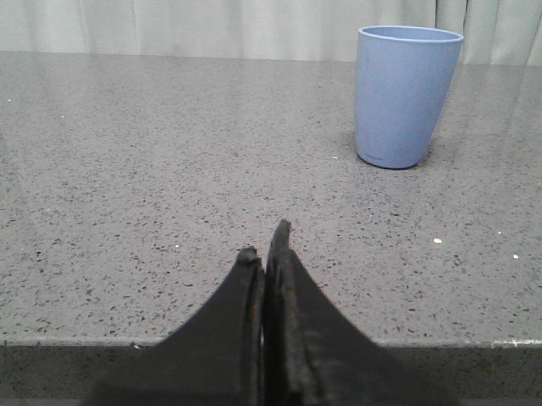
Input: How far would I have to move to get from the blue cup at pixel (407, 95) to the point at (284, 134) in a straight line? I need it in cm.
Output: It comes to 14.3 cm.
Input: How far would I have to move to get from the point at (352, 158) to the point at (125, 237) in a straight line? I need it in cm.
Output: It comes to 20.7 cm.
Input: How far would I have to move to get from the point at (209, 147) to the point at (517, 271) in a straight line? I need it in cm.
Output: It comes to 26.2 cm.
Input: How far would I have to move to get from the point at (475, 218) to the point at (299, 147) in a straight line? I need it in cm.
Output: It comes to 16.7 cm.
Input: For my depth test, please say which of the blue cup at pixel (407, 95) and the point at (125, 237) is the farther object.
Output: The blue cup at pixel (407, 95) is more distant.
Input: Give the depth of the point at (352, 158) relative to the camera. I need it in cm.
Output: 37.2 cm from the camera.
